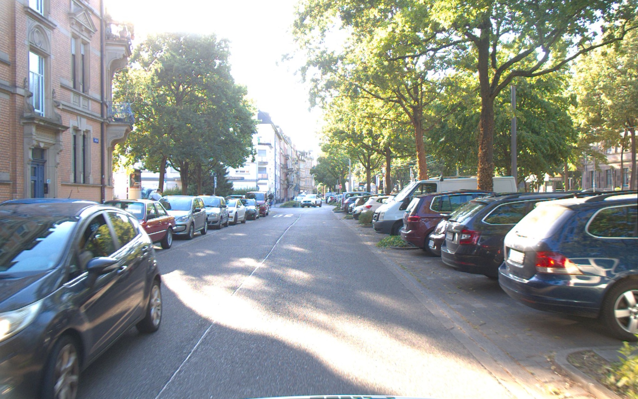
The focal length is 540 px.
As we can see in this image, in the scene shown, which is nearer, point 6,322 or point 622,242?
point 6,322

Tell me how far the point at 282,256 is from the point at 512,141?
1934 centimetres

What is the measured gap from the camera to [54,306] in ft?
12.4

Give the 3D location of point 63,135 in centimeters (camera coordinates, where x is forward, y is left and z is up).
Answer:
(2006, 976, 215)

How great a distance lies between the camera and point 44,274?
154 inches

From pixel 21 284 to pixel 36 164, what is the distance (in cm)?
1741

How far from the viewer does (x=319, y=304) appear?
25.2 ft

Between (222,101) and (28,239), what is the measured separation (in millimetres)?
34777

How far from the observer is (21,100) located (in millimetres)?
17648

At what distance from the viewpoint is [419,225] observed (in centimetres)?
1351

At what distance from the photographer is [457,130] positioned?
3207cm

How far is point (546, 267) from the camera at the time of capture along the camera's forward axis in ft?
19.5

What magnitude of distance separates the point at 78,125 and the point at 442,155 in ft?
72.3

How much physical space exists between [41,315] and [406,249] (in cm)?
1236

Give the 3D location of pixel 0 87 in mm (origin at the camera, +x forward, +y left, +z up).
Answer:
(16487, 9936, 3173)

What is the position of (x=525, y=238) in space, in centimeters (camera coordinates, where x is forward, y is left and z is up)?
(617, -232, -47)

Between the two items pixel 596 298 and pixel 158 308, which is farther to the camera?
pixel 158 308

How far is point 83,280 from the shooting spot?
435cm

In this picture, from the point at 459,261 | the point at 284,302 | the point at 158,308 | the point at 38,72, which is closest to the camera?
the point at 158,308

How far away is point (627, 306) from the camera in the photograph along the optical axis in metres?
5.63

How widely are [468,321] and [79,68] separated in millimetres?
20812

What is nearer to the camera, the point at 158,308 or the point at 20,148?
the point at 158,308

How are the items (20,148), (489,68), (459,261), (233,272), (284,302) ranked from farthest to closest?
(20,148)
(489,68)
(233,272)
(459,261)
(284,302)
